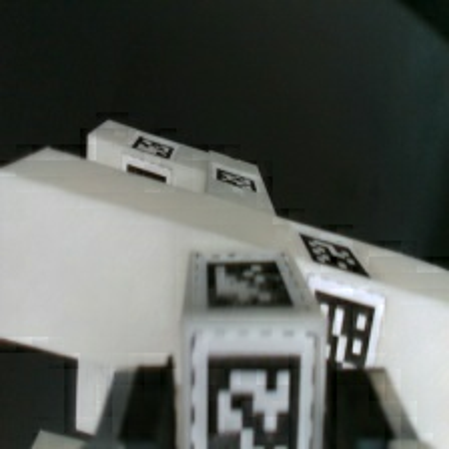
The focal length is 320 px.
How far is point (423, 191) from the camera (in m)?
0.197
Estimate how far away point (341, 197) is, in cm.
19.6
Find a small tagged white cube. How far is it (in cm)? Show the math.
Location: (255, 333)
Edge pixels: (183, 350), (323, 350)
Apparent size = 323 − 183 = 140 px
True size ≈ 2.8 cm
Depth = focal length × true size ÷ apparent size = 320 × 2.8 ÷ 140 = 6.4 cm
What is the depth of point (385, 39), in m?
0.184
